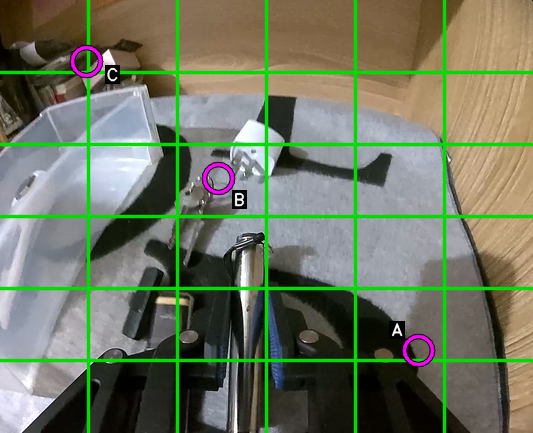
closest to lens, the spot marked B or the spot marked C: The spot marked B
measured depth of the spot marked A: 108 mm
